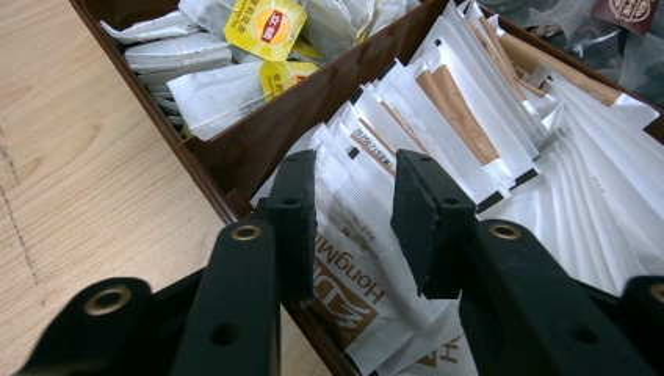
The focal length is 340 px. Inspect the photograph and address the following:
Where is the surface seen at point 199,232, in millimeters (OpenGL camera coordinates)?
(-60, -21, -155)

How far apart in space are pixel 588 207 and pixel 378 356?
76mm

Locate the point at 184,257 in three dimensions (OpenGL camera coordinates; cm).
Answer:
(-6.5, -3.1, -15.0)

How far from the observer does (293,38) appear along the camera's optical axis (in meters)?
0.147

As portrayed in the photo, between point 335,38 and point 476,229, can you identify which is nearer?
point 476,229

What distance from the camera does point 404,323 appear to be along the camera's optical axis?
4.19 inches

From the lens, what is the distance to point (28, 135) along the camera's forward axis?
0.185 m

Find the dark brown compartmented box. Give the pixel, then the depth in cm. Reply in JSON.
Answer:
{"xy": [259, 130], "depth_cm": 12.4}

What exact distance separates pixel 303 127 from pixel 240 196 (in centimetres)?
3.7

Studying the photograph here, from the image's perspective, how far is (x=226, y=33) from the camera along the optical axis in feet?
0.490

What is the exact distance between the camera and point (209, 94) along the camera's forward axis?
0.130 m

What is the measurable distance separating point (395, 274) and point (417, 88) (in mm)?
69

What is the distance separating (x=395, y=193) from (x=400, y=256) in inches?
0.79

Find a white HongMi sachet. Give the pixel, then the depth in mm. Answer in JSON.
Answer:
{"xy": [356, 265], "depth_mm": 111}

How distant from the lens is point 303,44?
0.160 m

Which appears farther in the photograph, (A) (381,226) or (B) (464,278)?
(A) (381,226)

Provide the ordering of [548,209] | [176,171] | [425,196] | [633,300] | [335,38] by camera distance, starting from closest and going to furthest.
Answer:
[633,300]
[425,196]
[548,209]
[335,38]
[176,171]

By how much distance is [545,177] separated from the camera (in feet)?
0.336

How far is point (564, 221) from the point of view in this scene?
9.6 cm
